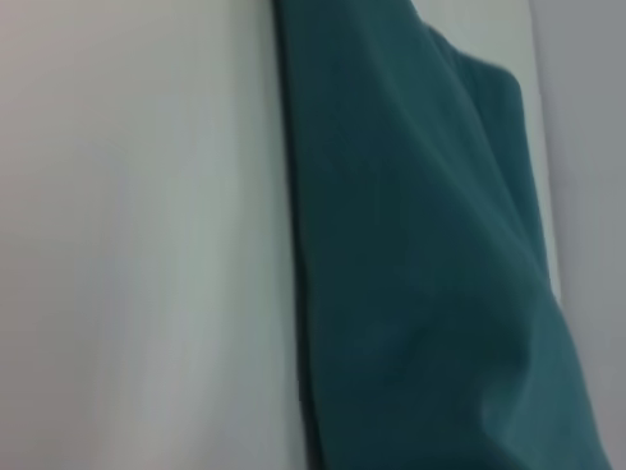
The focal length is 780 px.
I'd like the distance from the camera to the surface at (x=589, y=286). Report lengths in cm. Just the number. 90.5
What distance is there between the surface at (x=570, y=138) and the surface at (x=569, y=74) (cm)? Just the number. 9.9
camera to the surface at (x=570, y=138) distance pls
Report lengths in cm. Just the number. 100.4
